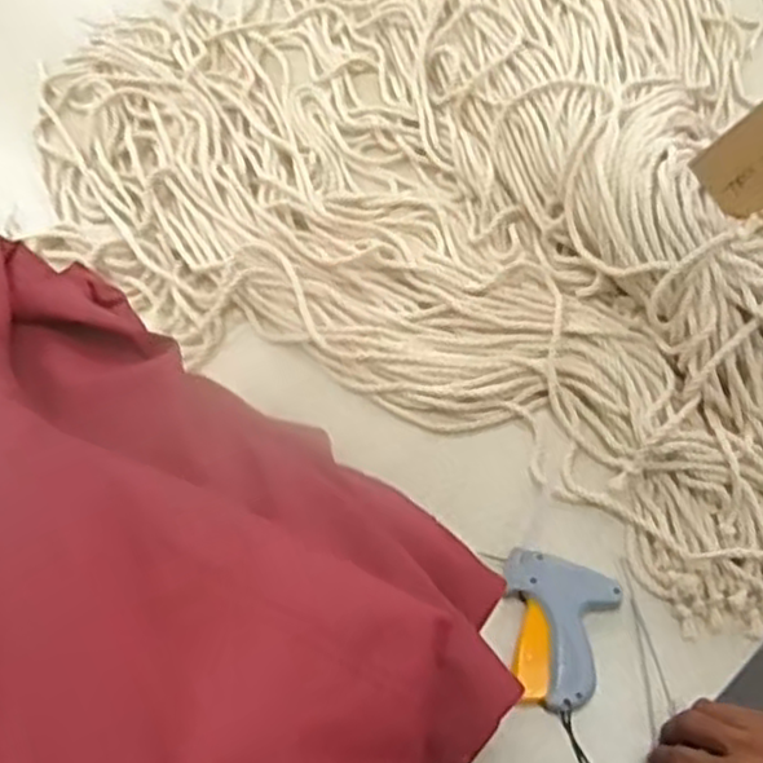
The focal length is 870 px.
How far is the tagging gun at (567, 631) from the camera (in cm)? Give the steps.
Edge pixels: (557, 556), (557, 715)
True size: about 12.5 cm
Size in pixels = 715 - 556 = 159 px
Distance = focal length * true size / size in pixels = 870 * 12.5 / 159 = 68.4 cm
